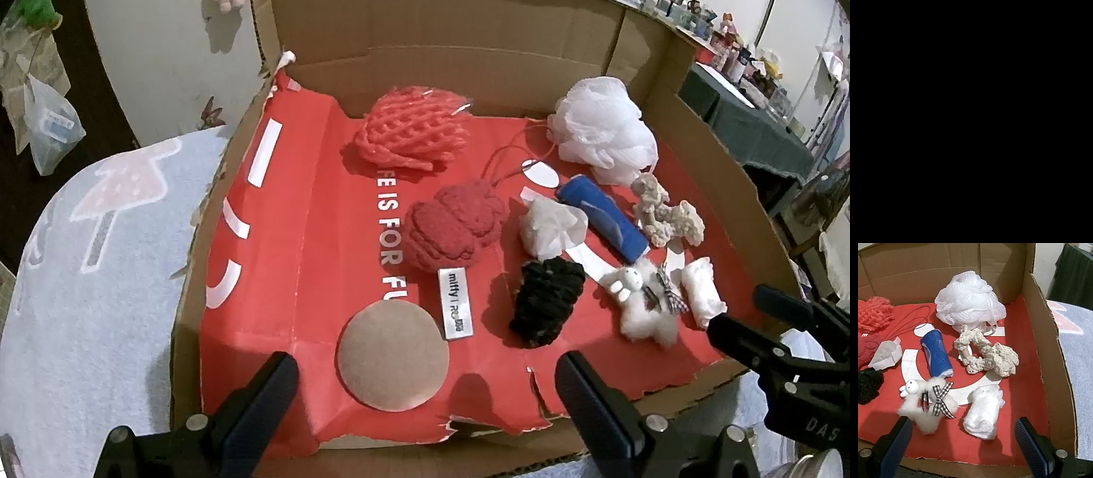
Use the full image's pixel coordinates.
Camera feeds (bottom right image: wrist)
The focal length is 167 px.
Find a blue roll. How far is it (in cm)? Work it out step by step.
Location: (937, 354)
Opposite edges: (926, 358), (946, 351)
Apparent size = sqrt((946 - 926)^2 + (358 - 351)^2) = 21 px
Actual size: about 2.6 cm
Depth = focal length * actual size / apparent size = 167 * 2.6 / 21 = 20.7 cm
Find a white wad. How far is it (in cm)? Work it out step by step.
Location: (984, 415)
Opposite edges: (977, 437), (991, 384)
Apparent size = sqrt((991 - 977)^2 + (437 - 384)^2) = 55 px
Actual size: about 5.2 cm
Depth = focal length * actual size / apparent size = 167 * 5.2 / 55 = 15.8 cm
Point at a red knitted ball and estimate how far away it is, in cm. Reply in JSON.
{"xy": [858, 351], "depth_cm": 19.2}
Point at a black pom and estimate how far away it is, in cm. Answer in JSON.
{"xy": [866, 384], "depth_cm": 16.7}
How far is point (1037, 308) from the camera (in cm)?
16.5
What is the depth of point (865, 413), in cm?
17.1
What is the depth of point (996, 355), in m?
0.17
